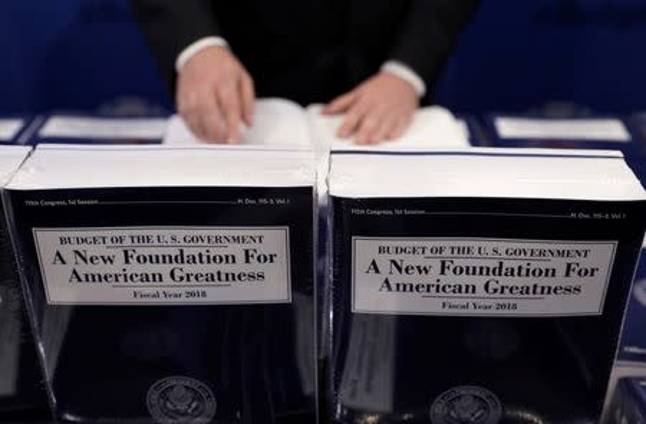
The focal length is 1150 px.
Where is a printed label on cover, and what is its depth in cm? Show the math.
Location: (481, 278)
Edge pixels: (352, 278), (607, 278)
Size in the image = 607 - 352 = 255 px
Real size ≈ 20.6 cm
Depth = focal length × real size / size in the image = 1150 × 20.6 / 255 = 92.9 cm
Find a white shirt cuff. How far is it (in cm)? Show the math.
Location: (198, 48)
Edge pixels: (175, 62), (221, 38)
Size in the image = √((221 - 175)² + (62 - 38)²) = 52 px
Real size ≈ 6.5 cm
Depth = focal length × real size / size in the image = 1150 × 6.5 / 52 = 143.8 cm
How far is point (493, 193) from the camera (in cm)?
88.7
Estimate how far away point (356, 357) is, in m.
0.95
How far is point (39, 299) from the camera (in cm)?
94.4
